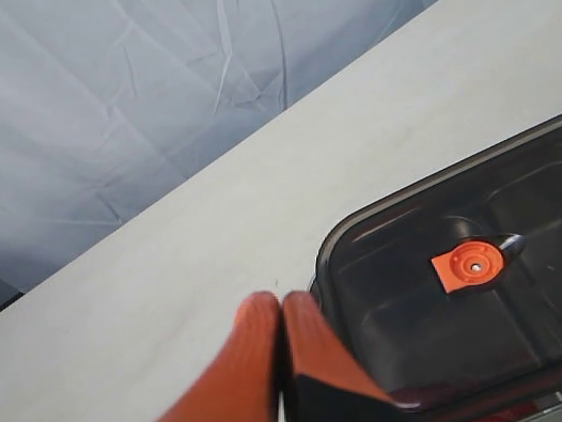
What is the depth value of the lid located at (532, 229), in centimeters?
36.6

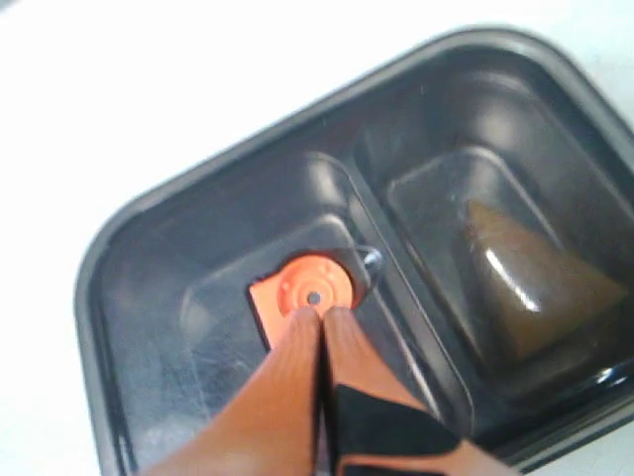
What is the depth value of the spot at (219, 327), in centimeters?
25.4

